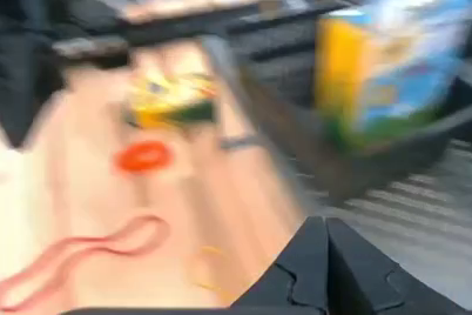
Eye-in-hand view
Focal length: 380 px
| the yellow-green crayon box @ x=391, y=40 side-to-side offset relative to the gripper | right 3.3 cm |
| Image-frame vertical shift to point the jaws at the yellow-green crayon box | up |
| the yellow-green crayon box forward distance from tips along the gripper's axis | 7.9 cm |
